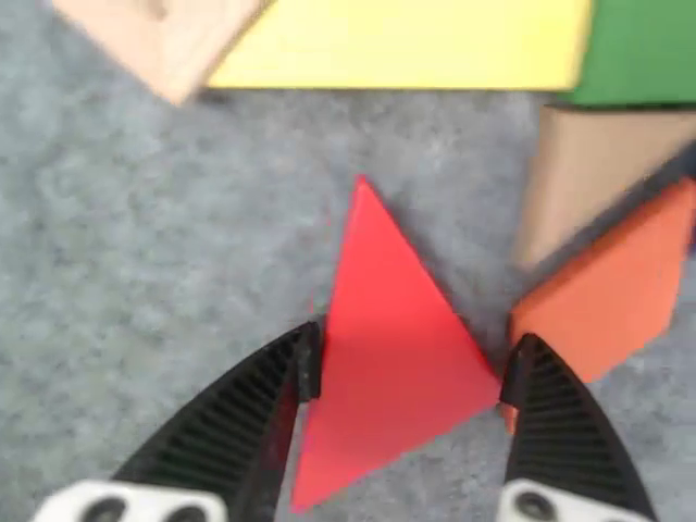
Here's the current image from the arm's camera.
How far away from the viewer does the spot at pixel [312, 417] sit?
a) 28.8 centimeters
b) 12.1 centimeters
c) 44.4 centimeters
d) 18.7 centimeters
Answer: b
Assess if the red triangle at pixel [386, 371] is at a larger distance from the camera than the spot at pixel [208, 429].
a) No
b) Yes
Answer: b
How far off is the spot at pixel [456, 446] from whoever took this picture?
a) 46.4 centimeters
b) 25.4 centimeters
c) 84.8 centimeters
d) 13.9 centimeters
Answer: d
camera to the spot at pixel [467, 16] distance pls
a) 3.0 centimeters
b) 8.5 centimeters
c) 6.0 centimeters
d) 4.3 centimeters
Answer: b
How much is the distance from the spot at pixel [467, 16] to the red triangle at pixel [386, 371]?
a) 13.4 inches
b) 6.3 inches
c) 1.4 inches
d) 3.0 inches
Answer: d
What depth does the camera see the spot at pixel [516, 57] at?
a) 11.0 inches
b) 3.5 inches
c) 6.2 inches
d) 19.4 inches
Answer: b
